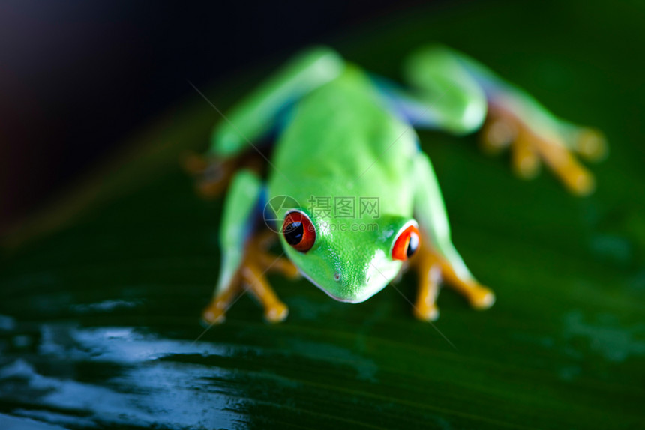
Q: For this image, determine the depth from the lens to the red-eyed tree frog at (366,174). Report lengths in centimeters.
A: 8.8 cm
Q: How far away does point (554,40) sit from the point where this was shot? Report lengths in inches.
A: 4.6 in
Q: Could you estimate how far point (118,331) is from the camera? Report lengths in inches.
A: 3.3 in
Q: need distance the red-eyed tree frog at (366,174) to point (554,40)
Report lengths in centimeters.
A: 5.1 cm
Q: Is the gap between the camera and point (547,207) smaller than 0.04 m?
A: No
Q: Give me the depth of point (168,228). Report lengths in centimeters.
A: 9.7 cm
